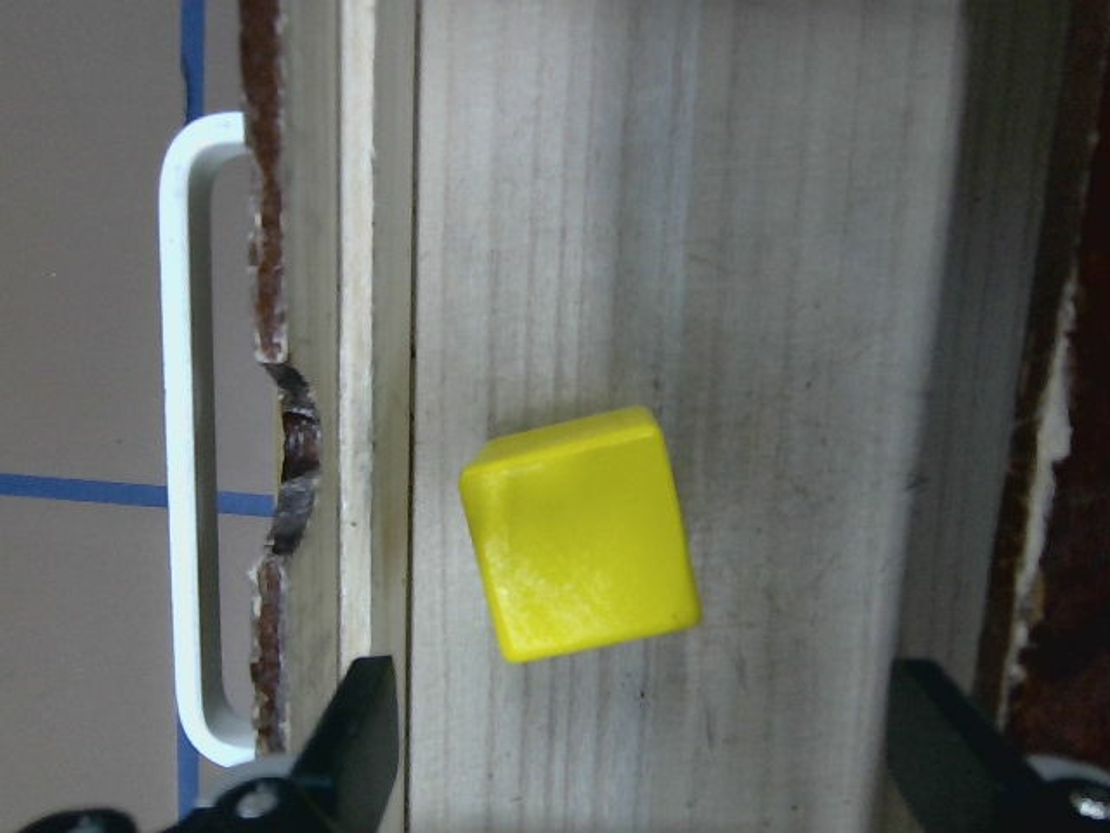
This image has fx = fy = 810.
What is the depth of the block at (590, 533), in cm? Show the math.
Actual size ≈ 4.8 cm
Edge pixels: (477, 560), (680, 512)
Apparent size = √((680 − 477)² + (560 − 512)²) = 209 px
Depth = focal length × actual size / apparent size = 810 × 4.8 / 209 = 18.6 cm
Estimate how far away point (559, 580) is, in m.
0.189
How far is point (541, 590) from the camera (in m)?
0.190
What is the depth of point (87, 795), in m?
0.386
